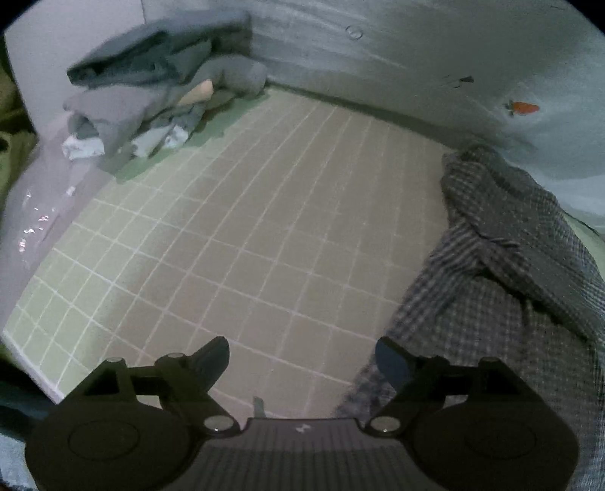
Give me the depth of the checked shirt at x=503, y=287. Answer in mm.

292 mm

Report the depth difference of the spot at x=472, y=201 with respect to the spot at x=299, y=415. Answer in mm.

125 mm

Of the gridded mat at x=242, y=242 and the spot at x=425, y=463, is the latter farther from the camera?

no

Measure the straight-line distance from the gridded mat at x=242, y=242 to the checked shirt at x=503, y=287. Answer in mm.

321 mm

From this vantage point, how far off is the spot at x=356, y=68? Answer in mm.

417 mm

Can you measure the spot at x=356, y=68 to the spot at x=425, y=463? Answer in mm.

545 mm

camera to the spot at x=497, y=136 distance pls
Answer in mm.

420 mm

